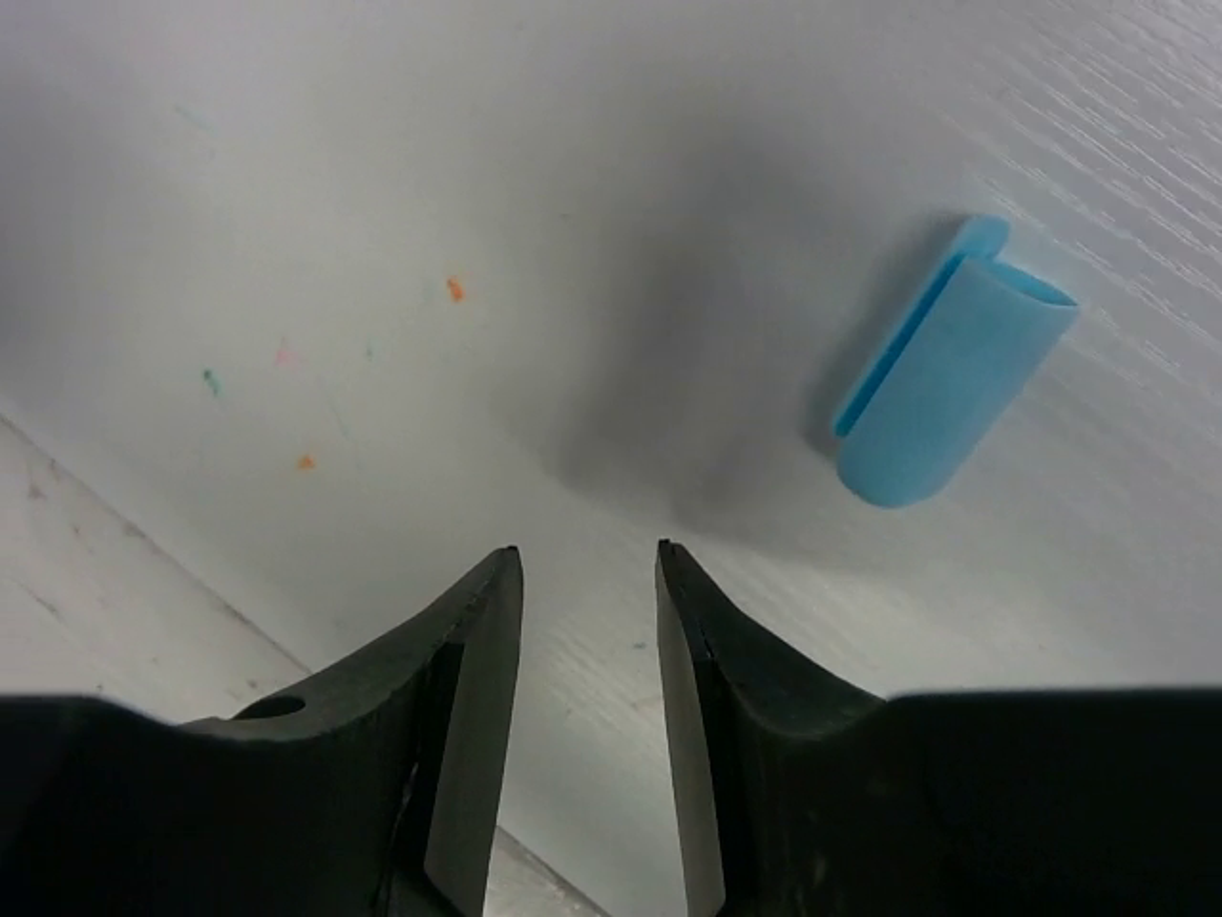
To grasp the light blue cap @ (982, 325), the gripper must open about 2.1 cm.
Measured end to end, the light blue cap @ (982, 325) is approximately 4.3 cm.
